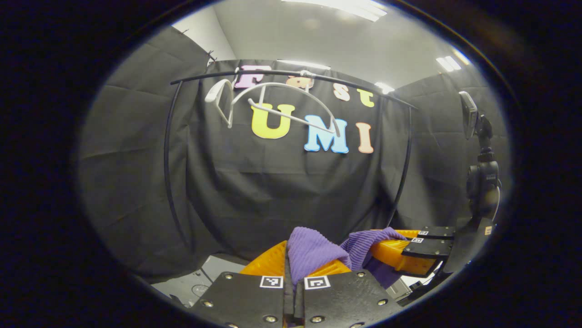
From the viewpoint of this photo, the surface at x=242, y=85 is 101 cm away.
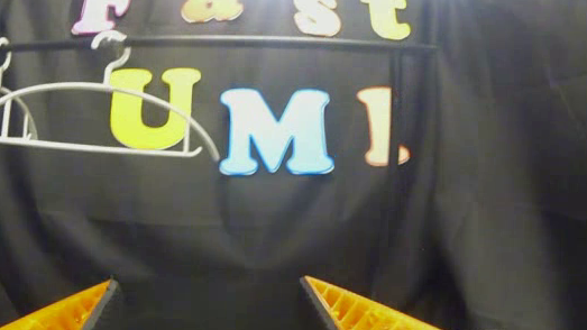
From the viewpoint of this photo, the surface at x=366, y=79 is 120 cm away.
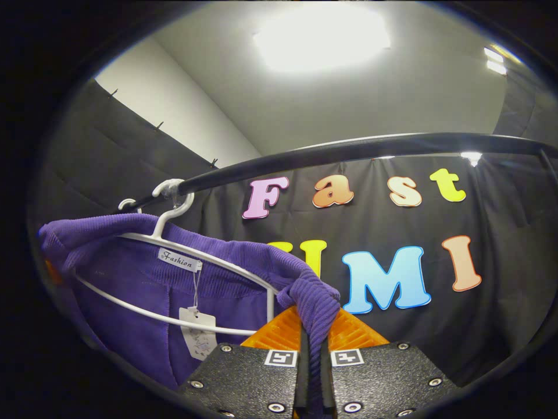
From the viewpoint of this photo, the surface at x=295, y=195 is 103 cm away.
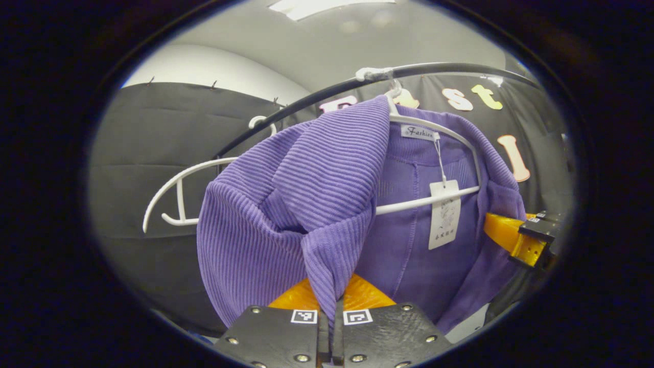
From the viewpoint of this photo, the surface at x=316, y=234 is 9 cm away.
